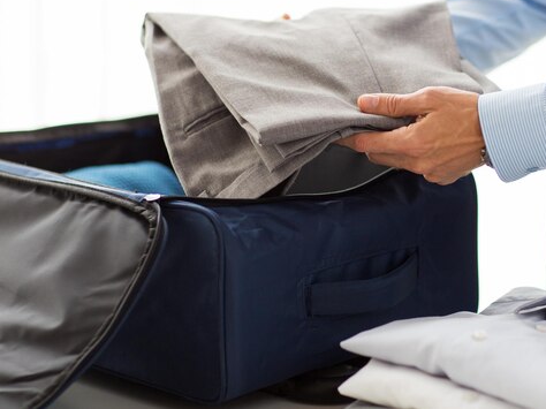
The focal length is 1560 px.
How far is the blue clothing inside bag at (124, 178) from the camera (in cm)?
175.3
